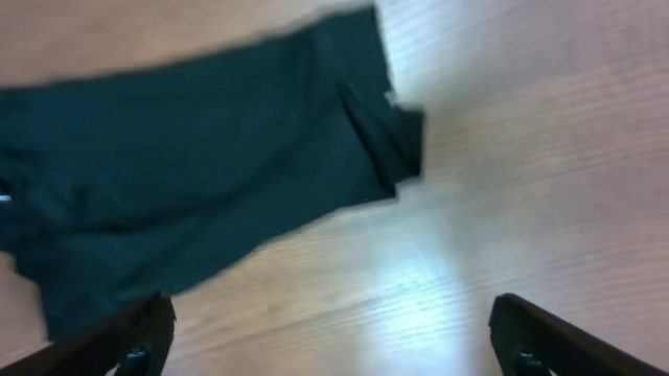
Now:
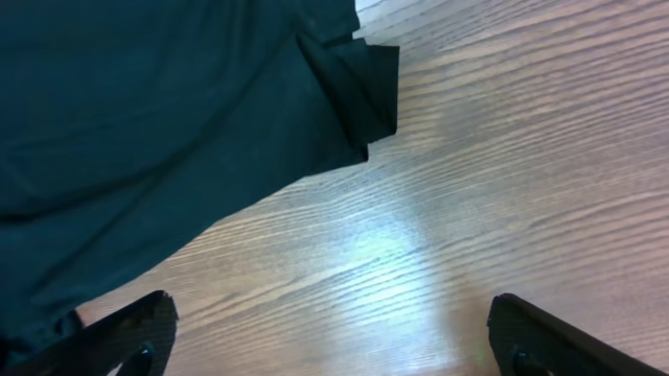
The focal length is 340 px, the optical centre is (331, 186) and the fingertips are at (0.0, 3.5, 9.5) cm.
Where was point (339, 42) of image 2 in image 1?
[378, 107]
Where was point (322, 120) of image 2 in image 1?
[358, 163]
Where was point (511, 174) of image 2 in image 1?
[527, 219]
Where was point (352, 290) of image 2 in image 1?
[381, 317]
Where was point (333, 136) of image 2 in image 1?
[366, 176]
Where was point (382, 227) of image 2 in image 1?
[409, 260]
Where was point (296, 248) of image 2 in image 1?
[333, 272]
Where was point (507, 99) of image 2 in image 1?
[519, 153]
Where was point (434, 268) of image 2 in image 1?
[456, 302]
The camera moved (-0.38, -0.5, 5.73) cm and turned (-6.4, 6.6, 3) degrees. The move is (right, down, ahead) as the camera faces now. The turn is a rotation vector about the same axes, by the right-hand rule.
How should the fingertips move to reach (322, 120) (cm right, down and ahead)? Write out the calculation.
Same point in image 1: (358, 163)
Lens distortion: small
With the camera's turn undone = (358, 163) rotated by (6.4, -6.6, -3) degrees = (317, 124)
Parallax in x = 317 - 322 = -5 px, too small to triangulate
Estimated depth ≈ 27.8 cm
Right of the camera = (x - centre x) · depth / focal length = (322 - 331) · 27.8 / 340 = -0.7 cm
Down from the camera = (y - centre y) · depth / focal length = (120 - 186) · 27.8 / 340 = -5.4 cm
From the fingertips = (right, down, depth) - fingertips = (-0.7, -5.4, 27.8) - (0.0, 3.5, 9.5) = (-0.7, -8.9, 18.3) cm
If I closed now, would that point be between the fingertips? no
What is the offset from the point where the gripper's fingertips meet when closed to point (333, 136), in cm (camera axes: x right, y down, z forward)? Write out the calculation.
Same point in image 1: (366, 176)
Lens distortion: small
With the camera's turn undone = (366, 176) rotated by (6.4, -6.6, -3) degrees = (325, 137)
Parallax in x = 325 - 333 = -8 px, too small to triangulate
Estimated depth ≈ 28.3 cm
Right of the camera = (x - centre x) · depth / focal length = (333 - 331) · 28.3 / 340 = 0.2 cm
Down from the camera = (y - centre y) · depth / focal length = (136 - 186) · 28.3 / 340 = -4.2 cm
From the fingertips = (right, down, depth) - fingertips = (0.2, -4.2, 28.3) - (0.0, 3.5, 9.5) = (0.2, -7.7, 18.8) cm
If I closed now, would that point be between the fingertips? no
